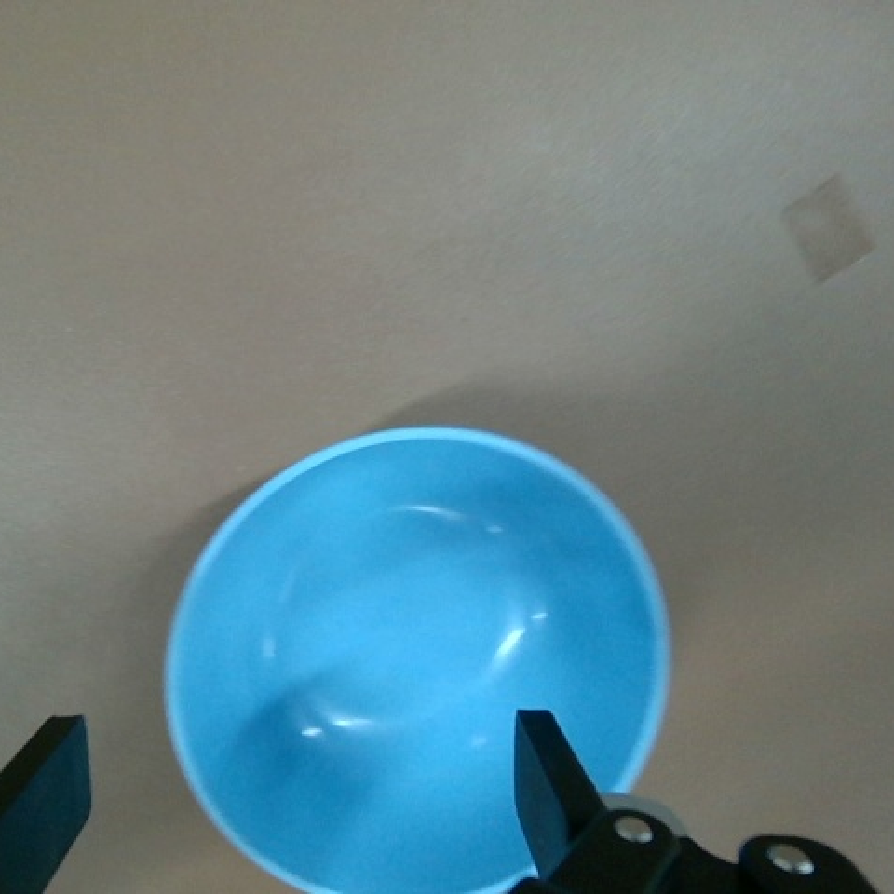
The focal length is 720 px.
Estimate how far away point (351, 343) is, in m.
0.232
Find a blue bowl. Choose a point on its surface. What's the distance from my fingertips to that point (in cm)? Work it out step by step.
Where the fingertips would meet: at (305, 727), depth ≈ 16.4 cm
Blue bowl: at (419, 662), depth ≈ 23.2 cm
Ahead = object depth − fingertip depth = 23.2 − 16.4 = 6.8 cm
Right of the fingertips ≈ 3.3 cm
Down from the fingertips ≈ 0.4 cm
Total distance = √(ahead² + right² + down²) = √(6.8² + 3.3² + 0.4²) = 7.6 cm
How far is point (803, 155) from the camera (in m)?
0.240
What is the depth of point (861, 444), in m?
0.251
